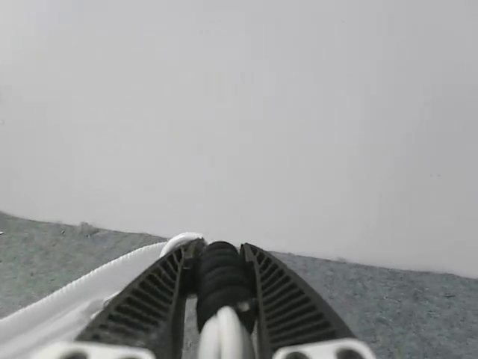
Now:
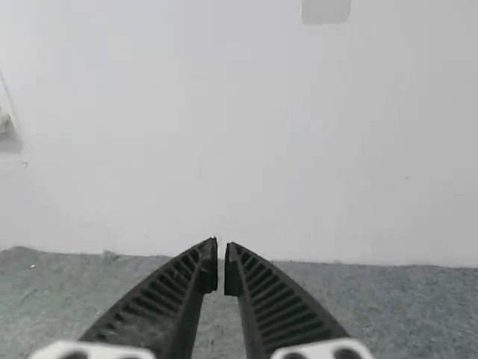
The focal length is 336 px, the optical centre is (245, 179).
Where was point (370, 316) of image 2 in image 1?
[378, 329]
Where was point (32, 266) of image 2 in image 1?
[1, 233]
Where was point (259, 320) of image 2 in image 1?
on the gripper
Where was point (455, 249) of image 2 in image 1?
[477, 258]
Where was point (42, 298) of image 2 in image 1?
[6, 271]
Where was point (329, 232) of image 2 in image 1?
[336, 226]
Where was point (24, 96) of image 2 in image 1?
out of view
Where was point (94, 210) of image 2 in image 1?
[73, 176]
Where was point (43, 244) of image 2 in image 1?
[16, 209]
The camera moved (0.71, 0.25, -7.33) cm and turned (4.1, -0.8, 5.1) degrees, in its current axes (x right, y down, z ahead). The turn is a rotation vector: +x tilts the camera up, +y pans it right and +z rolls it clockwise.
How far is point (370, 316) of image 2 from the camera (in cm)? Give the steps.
Same point in image 1: (378, 329)
Lens distortion: small
With the camera's turn undone = (378, 329) rotated by (-4.1, 0.8, -5.1) degrees = (403, 346)
Disparity in x = 403 - 370 = 33 px
Pixels from centre = 403 - 245 = 158 px
Depth = (focal length · move right - pixels from centre · move ahead) / disparity = (336 · 0.71 - 158 · (-7.33)) / 33 = (238.56 - (-1158.14)) / 33 = 1396.7 / 33 = 42.3 cm
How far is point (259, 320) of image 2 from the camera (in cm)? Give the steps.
Same point in image 1: it moves with the camera, so can't triangulate
Depth by eye ≈ 8.9 cm
